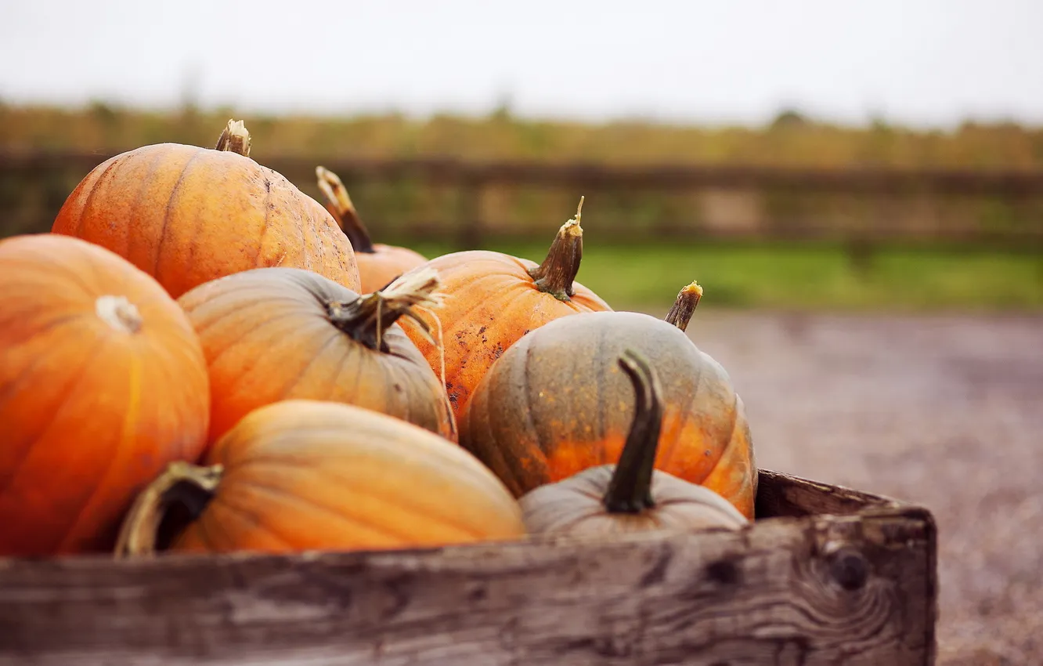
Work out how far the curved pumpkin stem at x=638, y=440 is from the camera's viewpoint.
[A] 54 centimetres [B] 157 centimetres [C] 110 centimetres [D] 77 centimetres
[C]
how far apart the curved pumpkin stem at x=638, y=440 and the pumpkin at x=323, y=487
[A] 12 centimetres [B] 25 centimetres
[B]
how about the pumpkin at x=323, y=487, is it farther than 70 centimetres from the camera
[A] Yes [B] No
[A]
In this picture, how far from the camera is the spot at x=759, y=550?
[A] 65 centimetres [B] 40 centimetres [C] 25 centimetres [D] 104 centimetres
[D]
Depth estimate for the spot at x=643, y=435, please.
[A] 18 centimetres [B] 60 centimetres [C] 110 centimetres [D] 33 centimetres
[C]
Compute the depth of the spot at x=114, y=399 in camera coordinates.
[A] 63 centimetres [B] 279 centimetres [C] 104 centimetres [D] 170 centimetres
[C]
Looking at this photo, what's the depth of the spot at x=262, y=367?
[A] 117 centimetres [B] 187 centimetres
[A]
